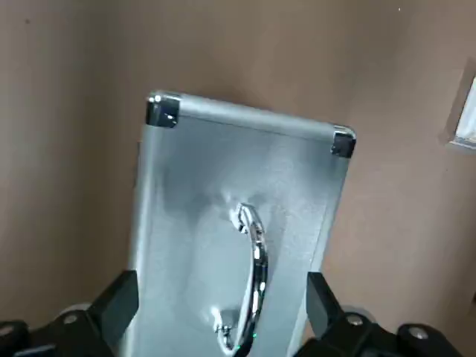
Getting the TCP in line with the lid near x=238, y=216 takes 0.7 centimetres right and 2.1 centimetres up.
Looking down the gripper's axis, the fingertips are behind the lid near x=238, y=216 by 5.1 centimetres.
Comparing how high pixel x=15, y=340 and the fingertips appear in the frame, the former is lower.
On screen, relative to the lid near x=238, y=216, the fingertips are lower.
